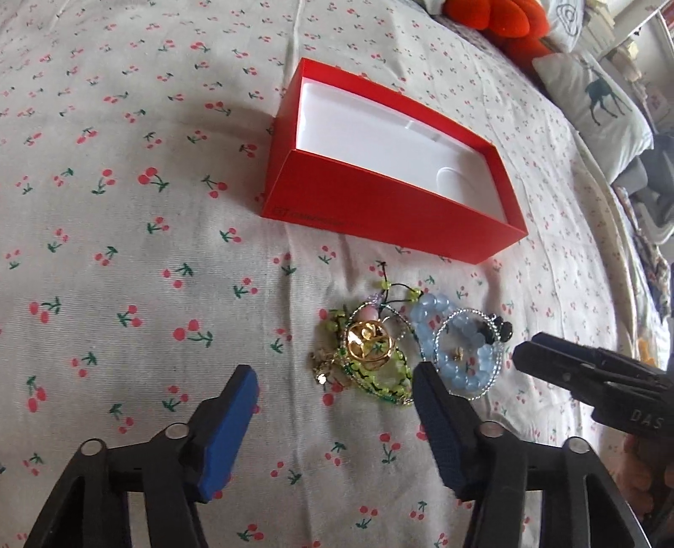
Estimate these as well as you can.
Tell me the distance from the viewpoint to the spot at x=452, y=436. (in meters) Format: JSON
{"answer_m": 0.075}
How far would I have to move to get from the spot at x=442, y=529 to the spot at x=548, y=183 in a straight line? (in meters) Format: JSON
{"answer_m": 0.469}
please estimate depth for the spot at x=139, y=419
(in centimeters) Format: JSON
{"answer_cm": 10.8}
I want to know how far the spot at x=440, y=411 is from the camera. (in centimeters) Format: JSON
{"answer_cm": 8.6}
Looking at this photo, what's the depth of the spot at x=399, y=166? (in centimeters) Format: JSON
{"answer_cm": 18.7}
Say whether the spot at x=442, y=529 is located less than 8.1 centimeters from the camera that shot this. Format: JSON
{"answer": false}
